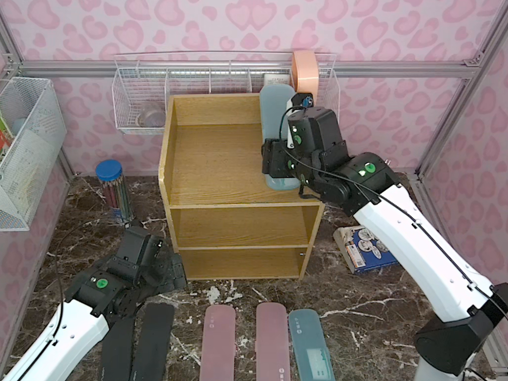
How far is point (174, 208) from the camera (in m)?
0.737
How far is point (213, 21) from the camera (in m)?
0.907
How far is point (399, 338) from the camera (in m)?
0.880
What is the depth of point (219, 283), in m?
0.981
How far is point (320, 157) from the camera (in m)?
0.530
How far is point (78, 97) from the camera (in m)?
1.060
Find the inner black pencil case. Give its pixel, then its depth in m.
(155, 341), 0.869 m
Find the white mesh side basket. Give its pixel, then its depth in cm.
(10, 198), 74.0 cm
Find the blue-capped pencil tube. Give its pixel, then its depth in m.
(109, 172), 0.970 m
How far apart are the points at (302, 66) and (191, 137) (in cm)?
29.8
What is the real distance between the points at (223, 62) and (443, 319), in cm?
76.7
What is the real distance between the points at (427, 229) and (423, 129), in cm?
80.0
